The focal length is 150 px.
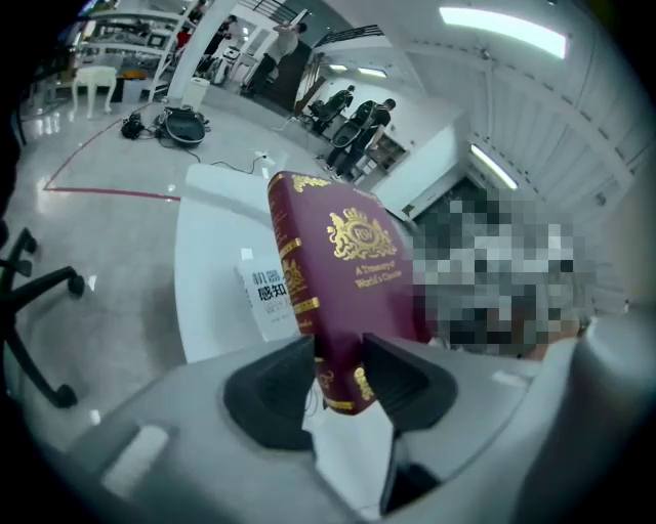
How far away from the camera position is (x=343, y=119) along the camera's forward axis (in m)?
3.047

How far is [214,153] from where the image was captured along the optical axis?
0.867 metres

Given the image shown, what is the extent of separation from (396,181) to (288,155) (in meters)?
2.325

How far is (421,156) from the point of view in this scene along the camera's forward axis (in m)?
2.544

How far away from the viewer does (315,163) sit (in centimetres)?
230.0

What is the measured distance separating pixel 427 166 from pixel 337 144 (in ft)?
7.293

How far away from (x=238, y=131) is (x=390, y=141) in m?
2.816

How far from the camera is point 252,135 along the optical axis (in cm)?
144.5

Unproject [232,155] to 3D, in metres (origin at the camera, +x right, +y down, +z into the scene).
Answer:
(-0.841, -0.877, 0.992)

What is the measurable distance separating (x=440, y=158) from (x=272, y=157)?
11.586ft

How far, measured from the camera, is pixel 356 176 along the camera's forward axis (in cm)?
296.1

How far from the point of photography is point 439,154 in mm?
2588

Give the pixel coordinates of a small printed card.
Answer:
(270, 298)

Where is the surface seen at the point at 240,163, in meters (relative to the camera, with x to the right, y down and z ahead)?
(-0.752, -0.786, 1.007)

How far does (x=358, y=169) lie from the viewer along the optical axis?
9.667 feet
